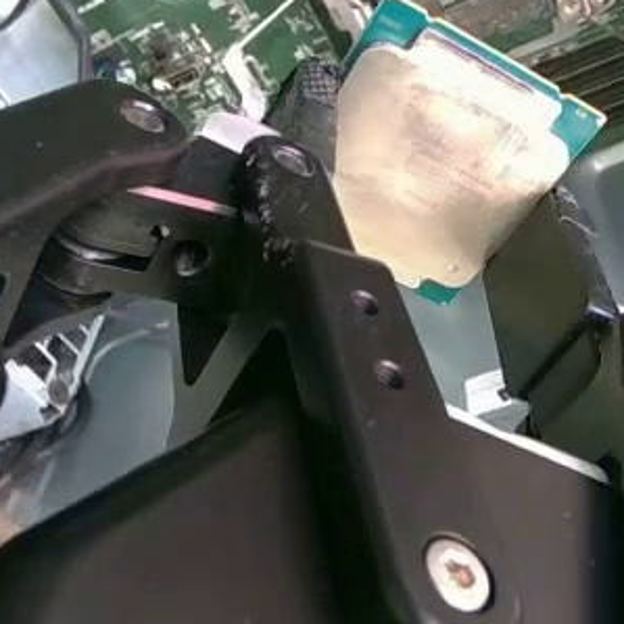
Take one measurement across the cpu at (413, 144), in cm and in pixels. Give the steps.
Physical span ~ 4.0 cm
Edges: (337, 99), (525, 212)
Span in pixels = sqrt((525 - 337)**2 + (212 - 99)**2) = 219 px
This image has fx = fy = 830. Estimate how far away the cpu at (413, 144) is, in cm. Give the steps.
Depth = focal length * physical span / span in pixels = 830 * 4.0 / 219 = 15.2 cm
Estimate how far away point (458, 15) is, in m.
0.309
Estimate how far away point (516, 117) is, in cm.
14.1
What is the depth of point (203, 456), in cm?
7.0
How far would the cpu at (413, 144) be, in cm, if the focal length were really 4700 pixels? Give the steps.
Depth = focal length * physical span / span in pixels = 4700 * 4.0 / 219 = 85.8 cm
